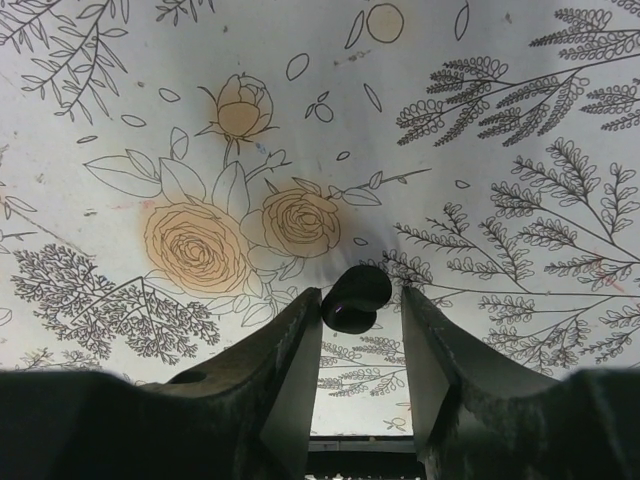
camera-to-surface at x=359, y=334 distance: 15 cm.
the surface at x=396, y=221 → the surface at x=359, y=334 length: 4 cm.
more remote of the surface at x=353, y=185 and the surface at x=84, y=365: The surface at x=84, y=365.
the surface at x=396, y=221 depth (from camera): 14 cm.
true distance the surface at x=260, y=82 to the surface at x=291, y=310: 6 cm.
the surface at x=291, y=310 distance from lens: 12 cm.
the surface at x=84, y=365 ↔ the surface at x=353, y=185 distance: 16 cm.
